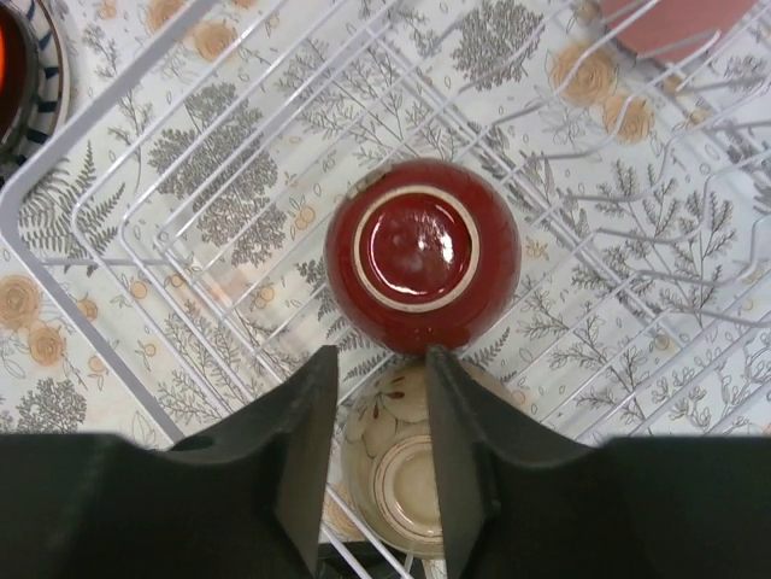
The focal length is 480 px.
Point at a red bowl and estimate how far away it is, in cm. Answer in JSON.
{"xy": [424, 252], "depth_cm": 22.1}
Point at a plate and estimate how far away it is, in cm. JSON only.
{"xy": [49, 117], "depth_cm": 32.6}
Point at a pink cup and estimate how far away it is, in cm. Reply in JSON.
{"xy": [672, 21], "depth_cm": 24.8}
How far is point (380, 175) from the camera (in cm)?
23.7
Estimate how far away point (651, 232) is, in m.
0.292
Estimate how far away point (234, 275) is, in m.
0.324
